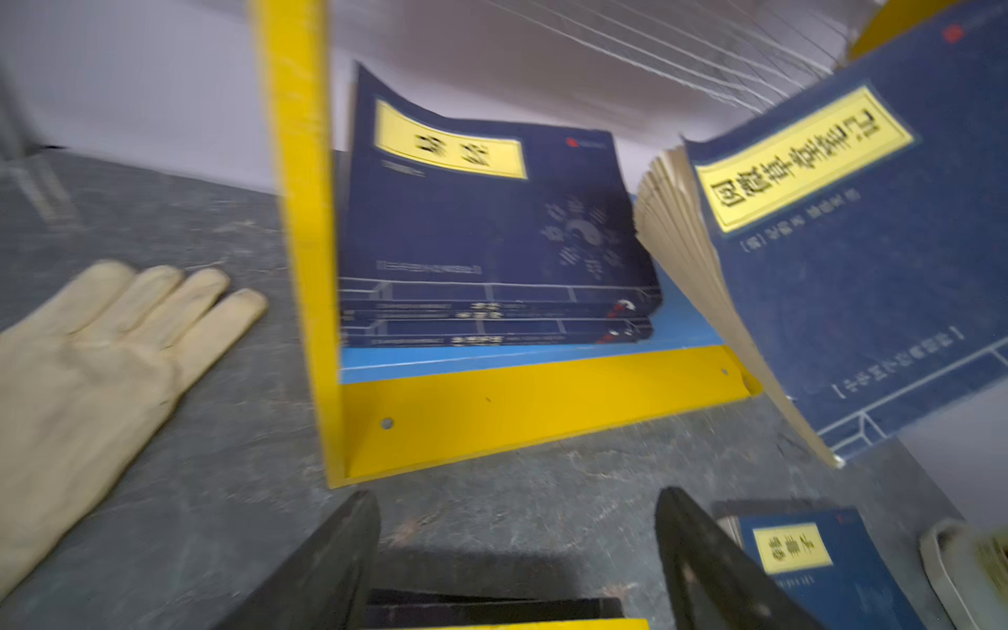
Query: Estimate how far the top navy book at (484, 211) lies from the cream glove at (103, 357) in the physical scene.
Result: Just about 30.8 cm.
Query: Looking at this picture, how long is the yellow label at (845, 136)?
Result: It measures roughly 8.6 cm.
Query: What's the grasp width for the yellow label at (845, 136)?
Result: I'd say 3.1 cm.
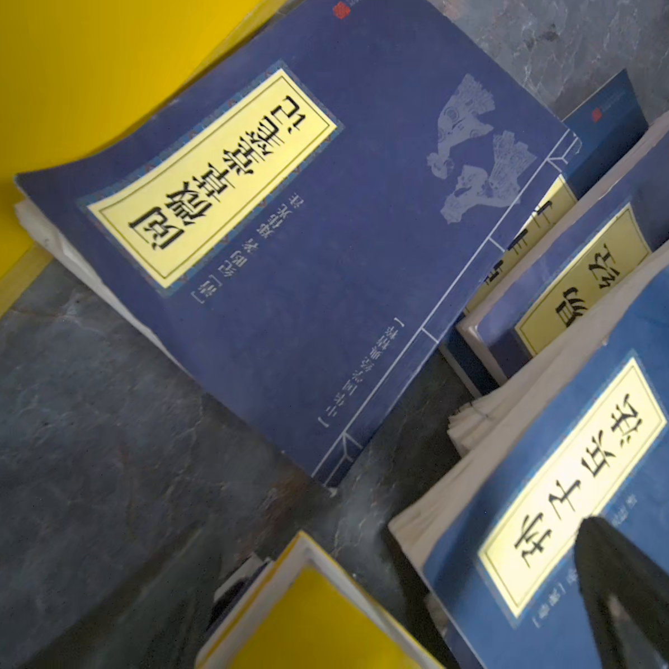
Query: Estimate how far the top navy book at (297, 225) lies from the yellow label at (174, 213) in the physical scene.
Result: Just about 4.2 cm.
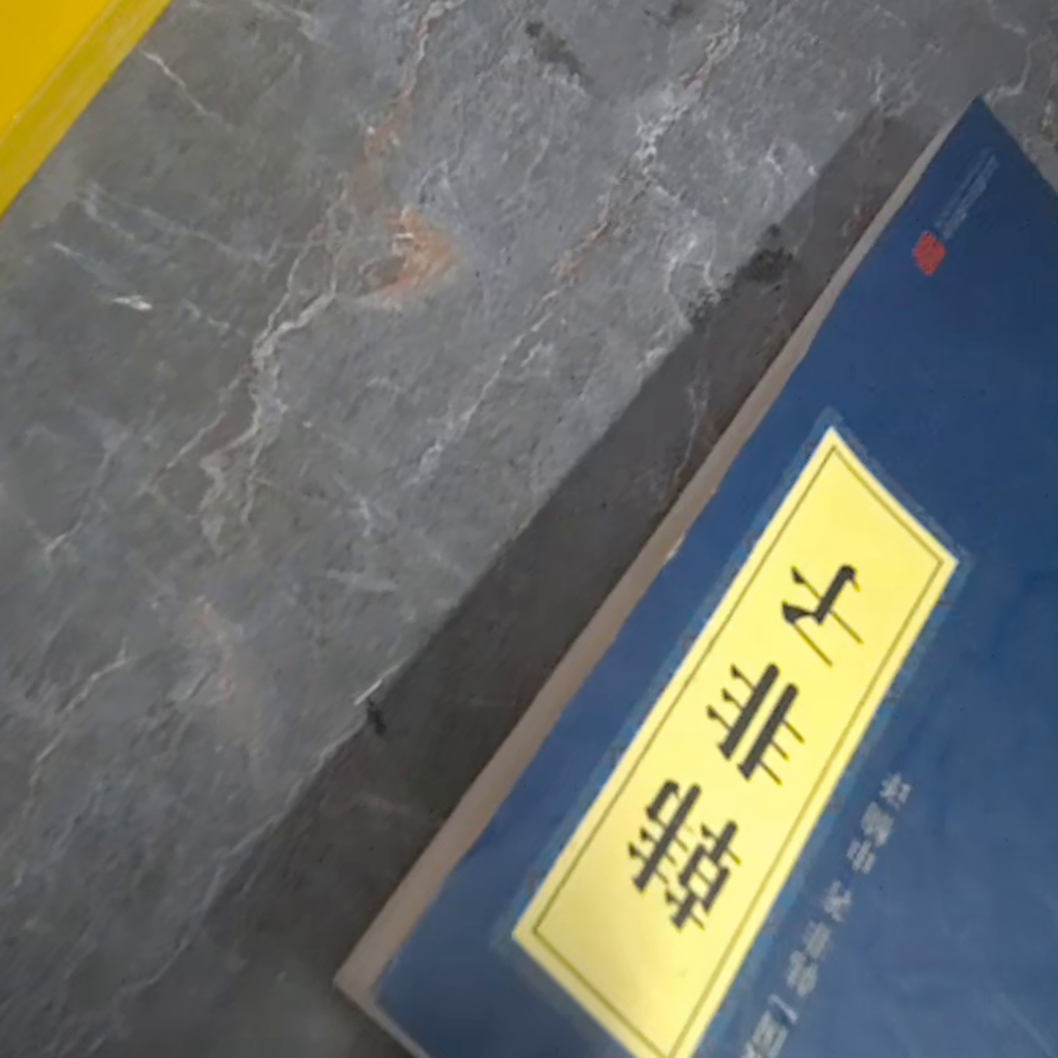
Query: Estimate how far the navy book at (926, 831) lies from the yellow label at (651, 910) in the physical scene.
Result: Just about 4.8 cm.
